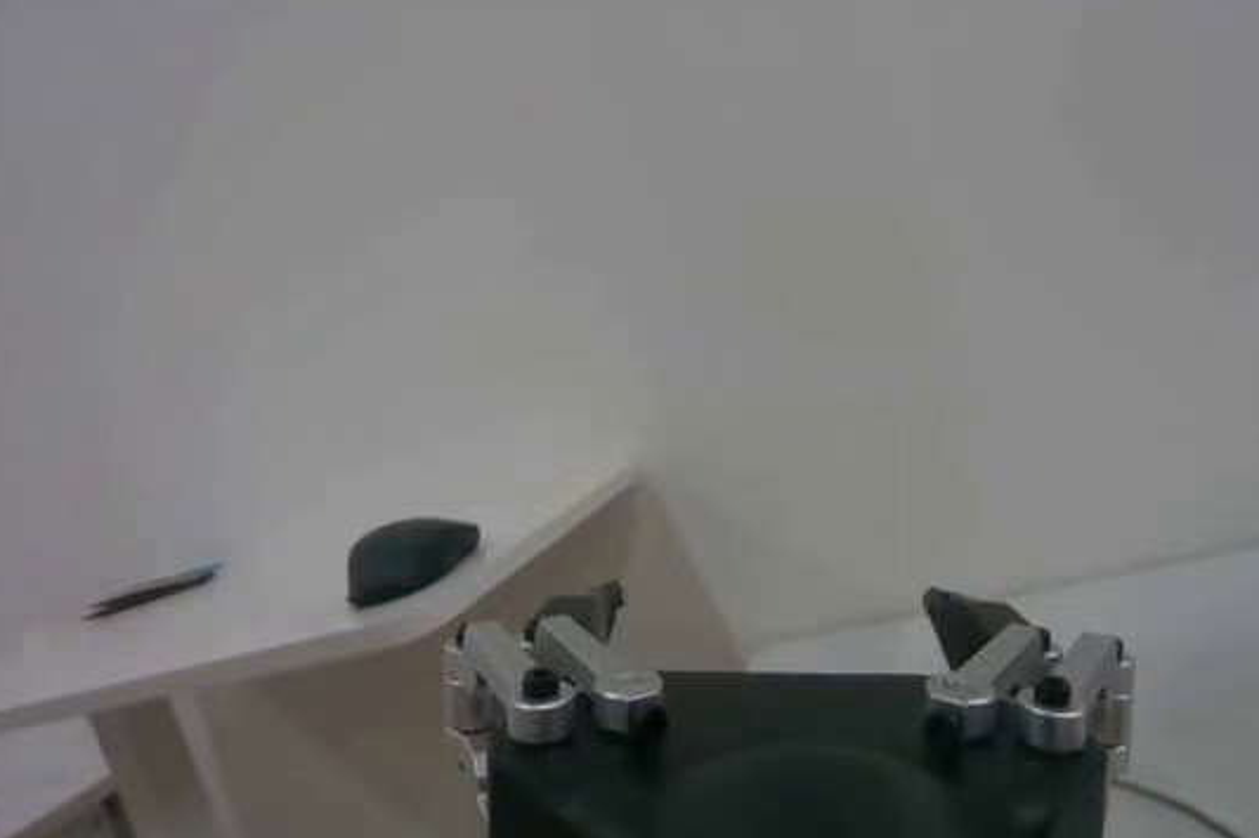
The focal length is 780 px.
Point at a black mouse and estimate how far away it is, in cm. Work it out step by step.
Pixel: (407, 551)
Endpoints: (348, 575), (478, 532)
Apparent size = sqrt((478 - 348)^2 + (575 - 532)^2) = 137 px
True size: about 8.6 cm
Depth = focal length * true size / apparent size = 780 * 8.6 / 137 = 49.0 cm
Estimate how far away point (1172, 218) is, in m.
0.61
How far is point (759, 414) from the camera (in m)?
0.71
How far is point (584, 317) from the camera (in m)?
0.72
